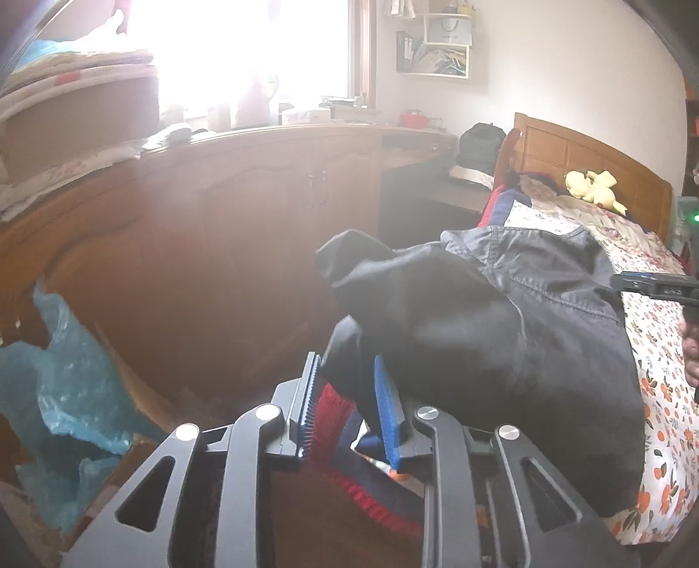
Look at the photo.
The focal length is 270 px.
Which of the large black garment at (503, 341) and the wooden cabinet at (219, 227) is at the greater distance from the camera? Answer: the wooden cabinet
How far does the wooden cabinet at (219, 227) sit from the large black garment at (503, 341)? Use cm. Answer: 54.7 centimetres
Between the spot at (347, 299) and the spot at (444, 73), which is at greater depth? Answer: the spot at (444, 73)
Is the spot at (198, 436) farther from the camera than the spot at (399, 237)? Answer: no
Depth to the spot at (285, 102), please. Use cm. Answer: 80.5 centimetres
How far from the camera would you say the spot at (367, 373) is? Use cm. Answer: 11.9 centimetres
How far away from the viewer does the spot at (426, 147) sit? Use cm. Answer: 134.8 centimetres
